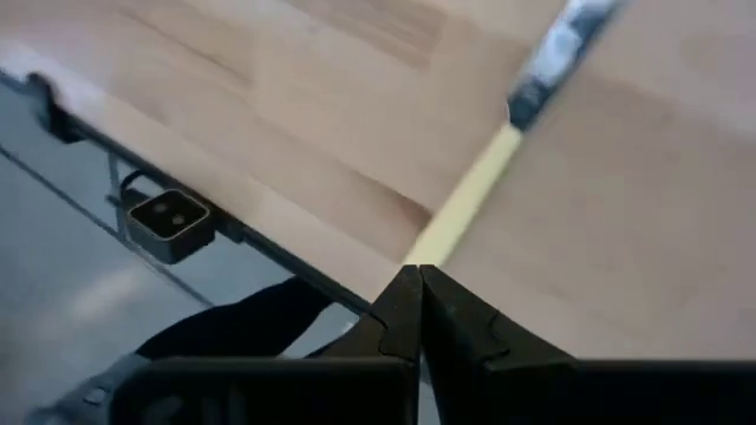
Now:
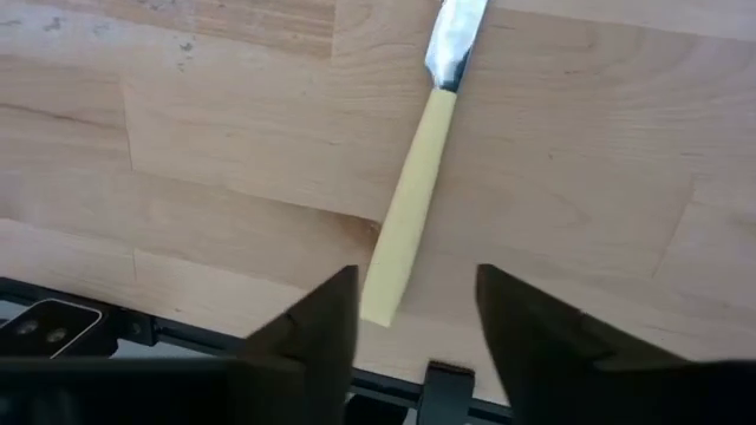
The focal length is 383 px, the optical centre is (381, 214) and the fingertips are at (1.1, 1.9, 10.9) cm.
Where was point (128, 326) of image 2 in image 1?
[223, 223]
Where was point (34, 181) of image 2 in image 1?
[178, 97]
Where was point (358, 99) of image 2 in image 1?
[439, 110]
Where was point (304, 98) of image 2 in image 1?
[398, 96]
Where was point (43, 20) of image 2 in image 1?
out of view
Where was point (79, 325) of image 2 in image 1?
[193, 215]
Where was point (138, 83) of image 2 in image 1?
[271, 48]
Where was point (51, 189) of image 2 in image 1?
[189, 107]
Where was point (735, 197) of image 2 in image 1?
out of view
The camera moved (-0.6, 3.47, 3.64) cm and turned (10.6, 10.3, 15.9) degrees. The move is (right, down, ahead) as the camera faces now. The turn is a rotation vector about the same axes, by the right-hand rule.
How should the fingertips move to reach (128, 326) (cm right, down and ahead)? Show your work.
Same point in image 1: (223, 223)
Lens distortion: small
Without the rotation = (223, 223) rotated by (-10.6, -10.3, -15.9) degrees = (149, 359)
Disparity in y = 359 - 326 = 33 px
Pixels from centre = 359 - 214 = 145 px
Depth = (focal length * move down - pixels from centre * move ahead) / disparity = (383 * 3.47 - 145 * 3.64) / 33 = (1329.01 - 527.8) / 33 = 801.21 / 33 = 24.3 cm
Right of the camera: about -16.2 cm
Down from the camera: about 7.2 cm
Offset = (right, down, depth) - fingertips = (-16.2, 7.2, 24.3) - (1.1, 1.9, 10.9) = (-17.3, 5.3, 13.4) cm
Between the fingers? no
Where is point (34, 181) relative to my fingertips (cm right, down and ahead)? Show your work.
Same point in image 1: (178, 97)
Lens distortion: small
Without the rotation = (178, 97) rotated by (-10.6, -10.3, -15.9) degrees = (69, 236)
Disparity in y = 236 - 181 = 55 px
Pixels from centre = 236 - 214 = 22 px
Depth = (focal length * move down - pixels from centre * move ahead) / disparity = (383 * 3.47 - 22 * 3.64) / 55 = (1329.01 - 80.08) / 55 = 1248.93 / 55 = 22.7 cm
Right of the camera: about -20.8 cm
Down from the camera: about -2.0 cm
Offset = (right, down, depth) - fingertips = (-20.8, -2.0, 22.7) - (1.1, 1.9, 10.9) = (-21.9, -3.9, 11.8) cm
Between the fingers? no
